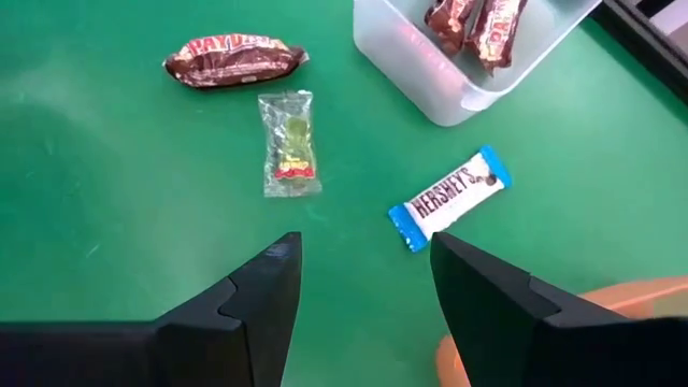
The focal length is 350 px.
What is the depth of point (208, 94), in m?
0.247
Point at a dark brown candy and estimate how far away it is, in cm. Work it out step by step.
Location: (232, 59)
Endpoints: (165, 66), (305, 52)
Apparent span = sqrt((305 - 165)^2 + (66 - 52)^2) = 141 px
Actual span: about 9.3 cm
Distance = focal length * actual span / apparent span = 350 * 9.3 / 141 = 23.1 cm
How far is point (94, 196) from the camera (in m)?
0.220
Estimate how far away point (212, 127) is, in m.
0.241
